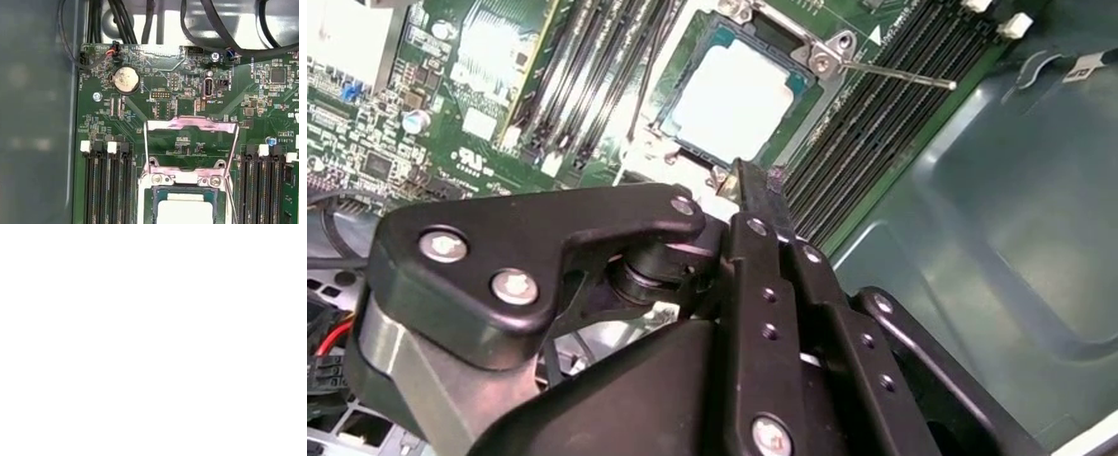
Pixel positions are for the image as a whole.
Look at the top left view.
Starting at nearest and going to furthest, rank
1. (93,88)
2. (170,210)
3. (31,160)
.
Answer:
1. (31,160)
2. (170,210)
3. (93,88)

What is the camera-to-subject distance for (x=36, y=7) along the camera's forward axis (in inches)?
7.11

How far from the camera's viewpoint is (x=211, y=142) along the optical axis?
0.238 metres

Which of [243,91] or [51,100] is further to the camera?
[243,91]

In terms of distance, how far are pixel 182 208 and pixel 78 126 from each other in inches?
4.19

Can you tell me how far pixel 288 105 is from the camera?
0.770 feet

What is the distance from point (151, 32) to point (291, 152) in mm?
155

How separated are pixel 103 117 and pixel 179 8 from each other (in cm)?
11.4

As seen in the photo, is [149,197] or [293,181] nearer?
[293,181]

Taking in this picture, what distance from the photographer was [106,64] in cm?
25.0

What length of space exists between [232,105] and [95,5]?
0.485 ft

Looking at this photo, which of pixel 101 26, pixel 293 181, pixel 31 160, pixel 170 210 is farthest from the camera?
pixel 101 26

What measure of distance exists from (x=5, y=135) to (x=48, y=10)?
0.296ft

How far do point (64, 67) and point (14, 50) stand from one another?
0.233 feet

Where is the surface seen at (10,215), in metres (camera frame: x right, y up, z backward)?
(-0.072, -0.054, -0.157)

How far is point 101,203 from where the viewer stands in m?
0.239

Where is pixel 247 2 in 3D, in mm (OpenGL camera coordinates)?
(85, 94, -257)

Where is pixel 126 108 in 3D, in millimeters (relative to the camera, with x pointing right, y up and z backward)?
(-18, 3, -246)

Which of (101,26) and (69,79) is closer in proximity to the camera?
(69,79)

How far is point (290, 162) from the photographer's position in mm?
213

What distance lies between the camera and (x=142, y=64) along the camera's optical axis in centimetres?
24.8

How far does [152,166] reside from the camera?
0.237 m

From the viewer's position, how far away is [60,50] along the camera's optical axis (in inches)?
8.72
